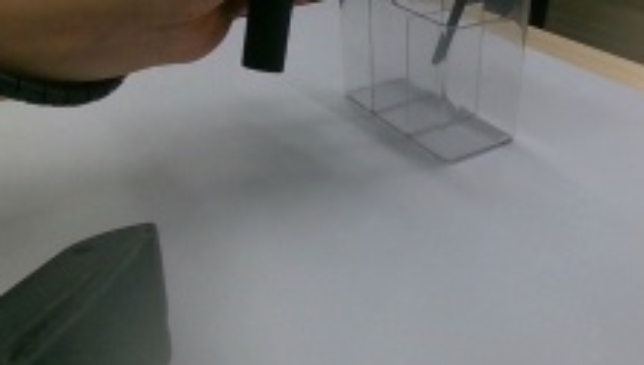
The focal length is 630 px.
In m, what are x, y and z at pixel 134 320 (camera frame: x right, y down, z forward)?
(-0.022, 0.017, 0.080)

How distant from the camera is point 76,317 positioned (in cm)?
6.9

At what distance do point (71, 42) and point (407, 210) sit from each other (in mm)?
183

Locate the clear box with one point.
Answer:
(436, 62)

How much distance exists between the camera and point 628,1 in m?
1.482

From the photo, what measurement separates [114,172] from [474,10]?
240 mm

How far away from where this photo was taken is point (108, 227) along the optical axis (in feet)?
1.147

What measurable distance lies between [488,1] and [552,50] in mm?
243

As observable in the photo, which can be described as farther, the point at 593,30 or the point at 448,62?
the point at 593,30

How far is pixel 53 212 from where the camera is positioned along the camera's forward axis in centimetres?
36.7

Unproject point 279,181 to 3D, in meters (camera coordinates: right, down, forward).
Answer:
(-0.023, -0.001, 0.376)

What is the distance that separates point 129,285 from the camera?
7.9 cm

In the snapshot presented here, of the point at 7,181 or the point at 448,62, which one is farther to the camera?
the point at 7,181

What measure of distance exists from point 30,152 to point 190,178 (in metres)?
0.117

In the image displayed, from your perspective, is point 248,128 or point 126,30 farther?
point 248,128

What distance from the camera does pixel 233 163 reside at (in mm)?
398

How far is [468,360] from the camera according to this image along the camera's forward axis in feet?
0.811

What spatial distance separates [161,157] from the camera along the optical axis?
1.350 ft
